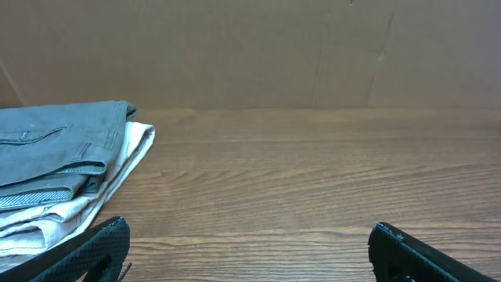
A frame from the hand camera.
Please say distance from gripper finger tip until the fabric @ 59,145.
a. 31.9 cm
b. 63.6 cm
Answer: a. 31.9 cm
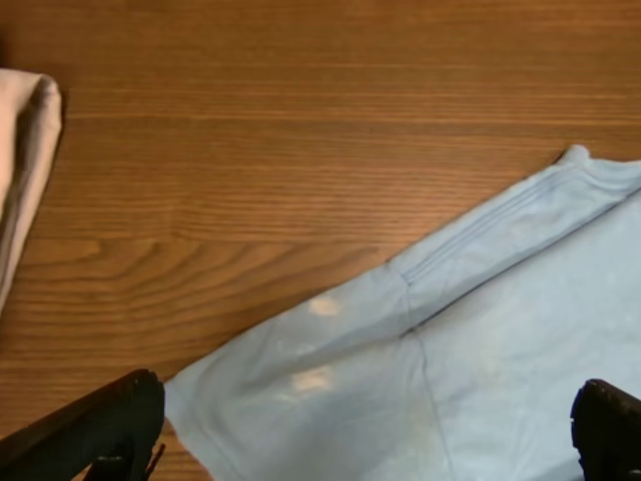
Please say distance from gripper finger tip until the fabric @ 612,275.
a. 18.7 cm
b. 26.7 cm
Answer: b. 26.7 cm
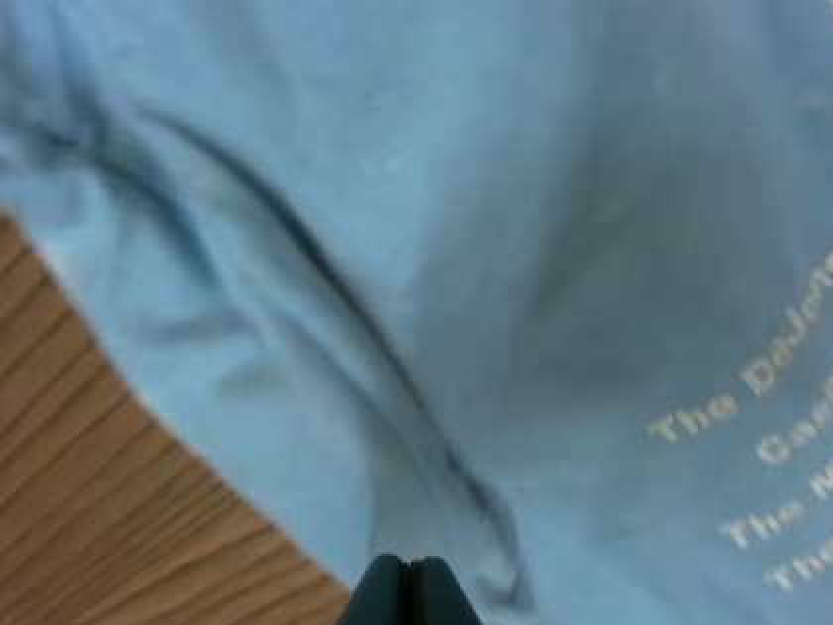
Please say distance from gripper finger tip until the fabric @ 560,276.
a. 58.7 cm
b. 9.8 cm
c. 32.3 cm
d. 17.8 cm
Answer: b. 9.8 cm
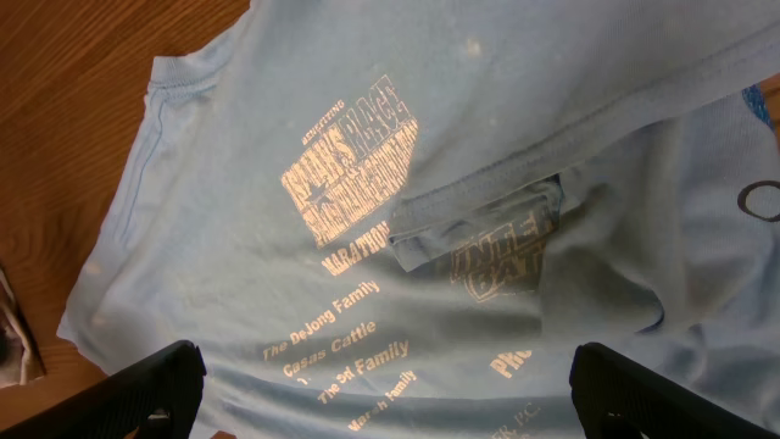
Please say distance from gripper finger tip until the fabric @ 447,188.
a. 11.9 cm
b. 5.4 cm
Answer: a. 11.9 cm
